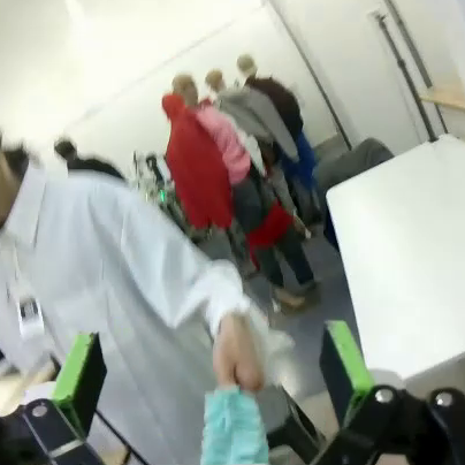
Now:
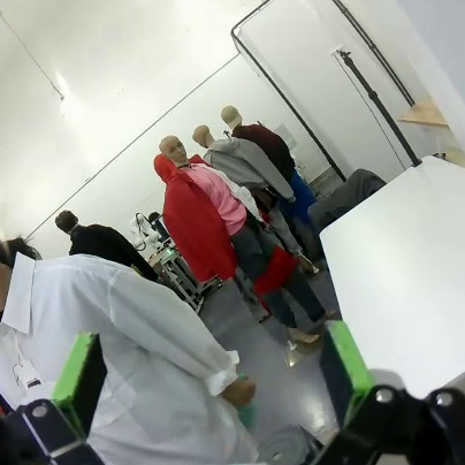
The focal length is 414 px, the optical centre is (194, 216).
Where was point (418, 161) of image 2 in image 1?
[435, 138]
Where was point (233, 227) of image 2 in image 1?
[235, 176]
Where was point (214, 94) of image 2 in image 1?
[232, 42]
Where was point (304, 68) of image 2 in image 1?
[327, 30]
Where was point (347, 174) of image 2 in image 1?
[354, 142]
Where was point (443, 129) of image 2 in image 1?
[462, 113]
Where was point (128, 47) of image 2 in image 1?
out of view
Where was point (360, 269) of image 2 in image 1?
[369, 233]
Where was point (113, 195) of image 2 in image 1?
[113, 130]
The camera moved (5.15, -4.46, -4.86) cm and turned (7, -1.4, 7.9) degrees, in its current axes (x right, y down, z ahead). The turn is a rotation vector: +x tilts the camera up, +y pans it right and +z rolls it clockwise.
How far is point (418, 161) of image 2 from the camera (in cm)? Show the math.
In image 1: (435, 138)
Lens distortion: too large to triangulate
Estimated depth ≈ 149.9 cm
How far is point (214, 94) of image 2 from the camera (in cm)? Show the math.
In image 1: (232, 42)
Lens distortion: too large to triangulate
Estimated depth ≈ 519.6 cm
